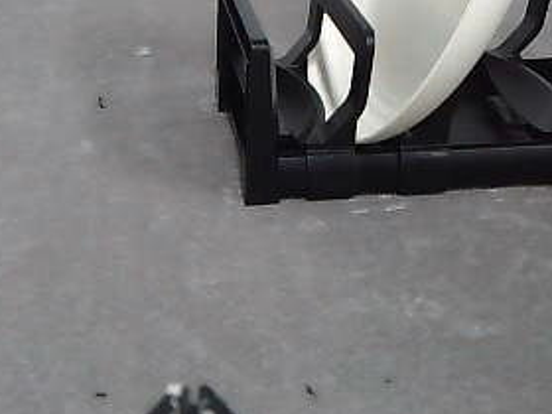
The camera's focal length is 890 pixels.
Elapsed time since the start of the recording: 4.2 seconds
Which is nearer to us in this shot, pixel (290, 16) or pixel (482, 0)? pixel (482, 0)
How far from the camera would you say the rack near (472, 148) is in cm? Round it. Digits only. 43
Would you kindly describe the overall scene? A black rack holding a white dish stands on a grey, slightly marked surface, and it extends beyond the upper right of the view. The tips of a dark gripper are visible at the bottom edge. A few small dark specks and pale marks are scattered across the otherwise bare surface.
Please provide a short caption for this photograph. White dish in a black rack
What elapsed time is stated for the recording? The stated elapsed time is 4.2 seconds.
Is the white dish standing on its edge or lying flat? Standing on its edge
